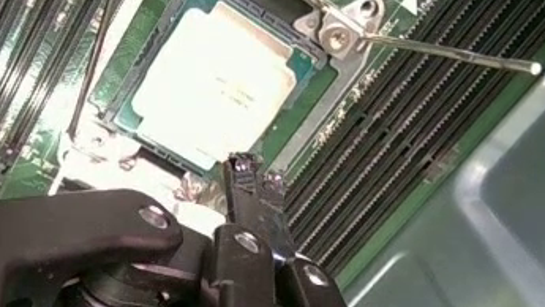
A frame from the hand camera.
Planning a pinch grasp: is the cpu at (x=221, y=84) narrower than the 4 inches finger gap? Yes
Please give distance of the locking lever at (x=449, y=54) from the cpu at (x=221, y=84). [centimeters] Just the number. 7.0
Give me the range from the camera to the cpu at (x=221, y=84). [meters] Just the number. 0.198
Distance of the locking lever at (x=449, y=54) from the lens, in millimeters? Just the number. 155
